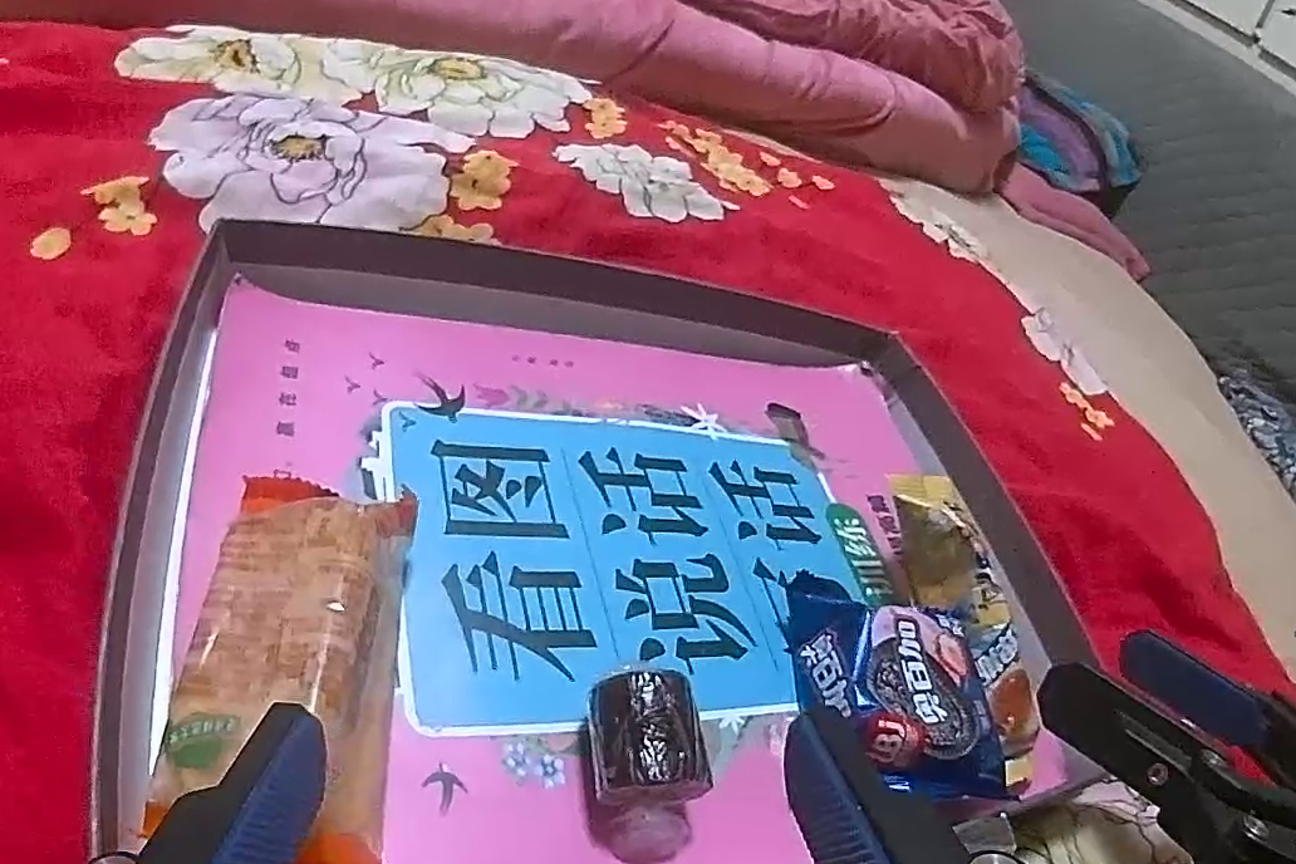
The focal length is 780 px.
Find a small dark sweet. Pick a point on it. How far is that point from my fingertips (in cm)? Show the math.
Where the fingertips would meet: pixel (562, 716), depth ≈ 13.1 cm
Small dark sweet: pixel (643, 737), depth ≈ 16.7 cm
Ahead = object depth - fingertip depth = 16.7 - 13.1 = 3.6 cm
Right of the fingertips ≈ 1.8 cm
Down from the fingertips ≈ 1.5 cm
Straight-line distance = sqrt(ahead^2 + right^2 + down^2) = sqrt(3.6^2 + 1.8^2 + 1.5^2) = 4.3 cm
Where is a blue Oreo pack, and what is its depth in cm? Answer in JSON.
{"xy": [894, 669], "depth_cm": 20.4}
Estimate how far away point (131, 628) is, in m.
0.149
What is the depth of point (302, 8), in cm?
44.5
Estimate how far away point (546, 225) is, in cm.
34.9
